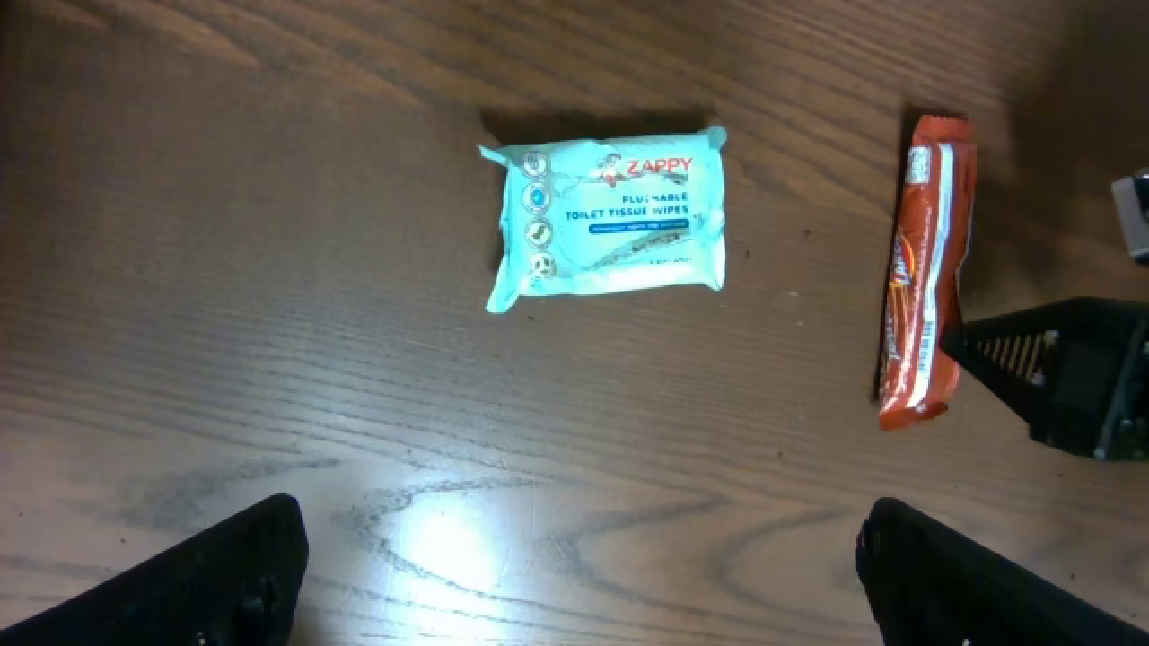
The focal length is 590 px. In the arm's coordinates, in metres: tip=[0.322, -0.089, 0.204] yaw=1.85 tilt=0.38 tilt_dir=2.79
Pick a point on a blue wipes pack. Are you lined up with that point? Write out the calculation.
Blue wipes pack: at (613, 223)
Going straight down, the gripper lands at: (480, 329)
Offset right in the picture: about 0.059 m
Offset up in the picture: about 0.055 m
Picture right, in the arm's axes = (cos(yaw), sin(yaw)) = (cos(1.85), sin(1.85)) = (-0.276, 0.961)
Picture up, in the arm's axes = (-sin(yaw), cos(yaw)) = (-0.961, -0.276)
Move = offset right * picture right + offset up * picture up = 0.059 * (-0.276, 0.961) + 0.055 * (-0.961, -0.276) = (-0.069, 0.042) m
Target = tip + move = (0.322, -0.089) + (-0.069, 0.042) = (0.253, -0.047) m
Length of the move = sqrt((-0.069)^2 + 0.042^2) = 0.081 m
Lined up (within 0.02 m)? 0.081 >= 0.02, so no
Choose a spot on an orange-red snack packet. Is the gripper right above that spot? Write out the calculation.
Orange-red snack packet: at (930, 235)
Going straight down, the gripper lands at: (480, 329)
Offset right in the picture: about 0.256 m
Offset up in the picture: about 0.050 m
Picture right, in the arm's axes = (cos(yaw), sin(yaw)) = (cos(1.85), sin(1.85)) = (-0.276, 0.961)
Picture up, in the arm's axes = (-sin(yaw), cos(yaw)) = (-0.961, -0.276)
Move = offset right * picture right + offset up * picture up = 0.256 * (-0.276, 0.961) + 0.050 * (-0.961, -0.276) = (-0.119, 0.232) m
Target = tip + move = (0.322, -0.089) + (-0.119, 0.232) = (0.203, 0.143) m
Length of the move = sqrt((-0.119)^2 + 0.232^2) = 0.261 m
Lined up (within 0.02 m)? 0.261 >= 0.02, so no
